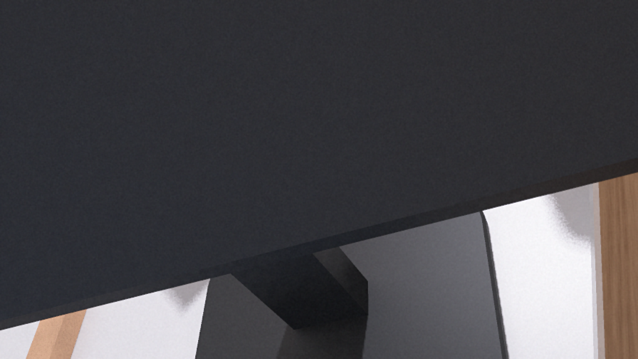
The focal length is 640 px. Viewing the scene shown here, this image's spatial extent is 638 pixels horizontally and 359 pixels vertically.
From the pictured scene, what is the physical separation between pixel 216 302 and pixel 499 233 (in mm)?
214

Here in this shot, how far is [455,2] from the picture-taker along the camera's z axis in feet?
0.714

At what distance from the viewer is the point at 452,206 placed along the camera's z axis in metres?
0.305

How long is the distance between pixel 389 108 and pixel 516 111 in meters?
0.051

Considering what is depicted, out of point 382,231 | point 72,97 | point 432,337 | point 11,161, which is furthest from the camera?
point 432,337

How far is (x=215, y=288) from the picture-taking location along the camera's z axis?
1.607 feet

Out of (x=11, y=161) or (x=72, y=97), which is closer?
(x=72, y=97)

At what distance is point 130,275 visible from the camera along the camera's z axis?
36.6 centimetres

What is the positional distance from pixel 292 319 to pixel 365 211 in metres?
0.140

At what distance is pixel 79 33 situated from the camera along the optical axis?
0.235 m

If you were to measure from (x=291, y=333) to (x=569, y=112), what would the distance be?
0.249 m

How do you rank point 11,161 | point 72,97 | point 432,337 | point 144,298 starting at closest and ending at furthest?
point 72,97 < point 11,161 < point 432,337 < point 144,298

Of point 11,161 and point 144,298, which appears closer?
point 11,161

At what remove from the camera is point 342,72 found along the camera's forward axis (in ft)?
0.799

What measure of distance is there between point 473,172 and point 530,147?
2.7cm

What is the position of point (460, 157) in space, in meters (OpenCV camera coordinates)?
(0.061, -0.010, 0.277)

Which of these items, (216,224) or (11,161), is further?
(216,224)

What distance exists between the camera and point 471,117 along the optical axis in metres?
0.259

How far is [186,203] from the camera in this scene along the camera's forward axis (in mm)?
312

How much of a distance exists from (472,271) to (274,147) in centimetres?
17.8

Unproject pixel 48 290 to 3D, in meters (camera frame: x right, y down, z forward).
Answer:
(-0.164, 0.067, 0.385)

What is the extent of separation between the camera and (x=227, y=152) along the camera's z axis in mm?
282

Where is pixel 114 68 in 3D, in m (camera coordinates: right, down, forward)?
(-0.079, -0.043, 0.247)
